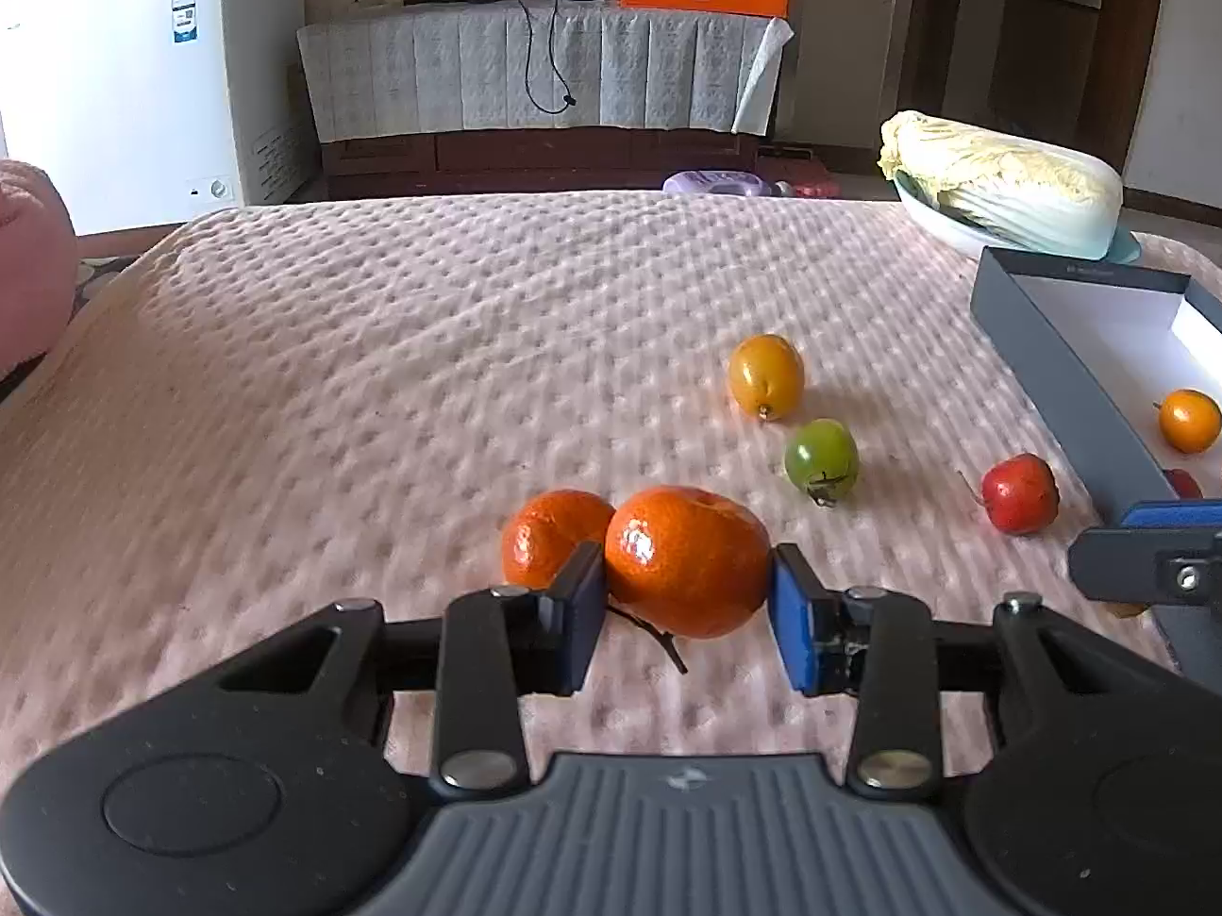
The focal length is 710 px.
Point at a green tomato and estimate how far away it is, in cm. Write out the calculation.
Location: (821, 458)
Opposite edges: (801, 490), (846, 426)
Size in pixels = sqrt((846 - 801)^2 + (490 - 426)^2) = 78 px
Physical size ≈ 2.9 cm
Distance from the camera = focal length * physical size / size in pixels = 710 * 2.9 / 78 = 26.4 cm
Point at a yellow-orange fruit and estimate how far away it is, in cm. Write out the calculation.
Location: (764, 375)
Opposite edges: (766, 334), (766, 421)
Size in pixels = 421 - 334 = 87 px
Physical size ≈ 3.7 cm
Distance from the camera = focal length * physical size / size in pixels = 710 * 3.7 / 87 = 30.2 cm
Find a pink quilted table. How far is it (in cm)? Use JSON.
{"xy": [409, 371], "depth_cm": 30.9}
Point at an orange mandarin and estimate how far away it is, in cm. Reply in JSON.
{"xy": [689, 559], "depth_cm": 13.7}
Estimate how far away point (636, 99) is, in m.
1.628
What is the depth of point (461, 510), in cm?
24.2
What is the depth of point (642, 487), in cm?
26.1
